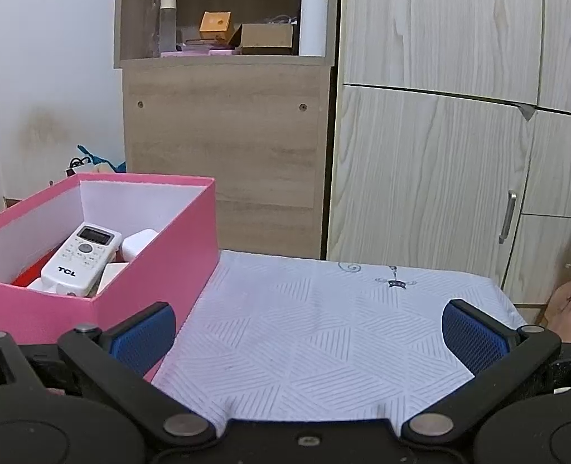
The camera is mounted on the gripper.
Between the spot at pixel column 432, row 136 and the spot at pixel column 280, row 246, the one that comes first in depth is the spot at pixel column 432, row 136.
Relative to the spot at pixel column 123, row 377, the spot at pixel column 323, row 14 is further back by 69 cm.
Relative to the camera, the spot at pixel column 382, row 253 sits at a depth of 81 cm.
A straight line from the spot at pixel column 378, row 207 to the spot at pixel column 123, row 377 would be 74 cm long.
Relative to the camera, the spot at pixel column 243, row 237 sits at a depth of 88 cm.
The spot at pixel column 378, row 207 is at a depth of 77 cm.
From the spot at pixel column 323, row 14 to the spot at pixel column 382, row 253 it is 50 cm.
